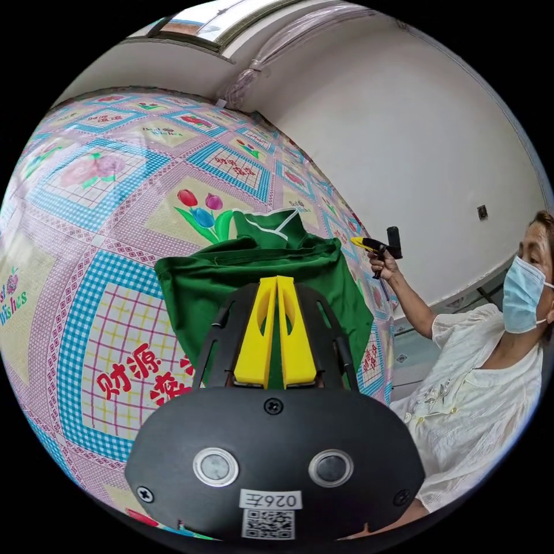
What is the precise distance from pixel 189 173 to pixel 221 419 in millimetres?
475

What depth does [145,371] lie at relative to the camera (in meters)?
0.140

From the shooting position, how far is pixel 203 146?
41.4 cm

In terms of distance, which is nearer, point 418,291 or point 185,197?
point 185,197

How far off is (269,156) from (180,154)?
61.3 centimetres

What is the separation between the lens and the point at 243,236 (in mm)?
311

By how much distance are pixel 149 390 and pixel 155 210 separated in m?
0.288

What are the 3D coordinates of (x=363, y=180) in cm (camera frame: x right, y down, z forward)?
(73.7, -88.8, 113.7)

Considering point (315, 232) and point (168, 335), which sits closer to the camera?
point (168, 335)

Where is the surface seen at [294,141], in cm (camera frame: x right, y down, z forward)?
(15.0, -139.8, 125.4)

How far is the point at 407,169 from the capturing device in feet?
2.882

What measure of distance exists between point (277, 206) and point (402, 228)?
1.254m

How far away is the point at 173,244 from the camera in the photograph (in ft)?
0.774

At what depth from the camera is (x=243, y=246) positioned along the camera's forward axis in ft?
1.037

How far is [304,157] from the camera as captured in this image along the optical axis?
129.2 centimetres

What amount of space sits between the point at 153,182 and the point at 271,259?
0.322m

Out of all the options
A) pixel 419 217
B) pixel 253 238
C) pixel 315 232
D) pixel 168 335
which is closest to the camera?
pixel 168 335

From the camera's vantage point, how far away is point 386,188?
3.485 ft

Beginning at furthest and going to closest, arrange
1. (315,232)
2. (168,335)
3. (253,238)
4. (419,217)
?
(419,217), (315,232), (253,238), (168,335)

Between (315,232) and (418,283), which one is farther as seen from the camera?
(418,283)

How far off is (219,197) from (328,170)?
1361 mm

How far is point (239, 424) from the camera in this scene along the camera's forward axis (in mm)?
41

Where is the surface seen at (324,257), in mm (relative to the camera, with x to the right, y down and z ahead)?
(148, -85, 521)
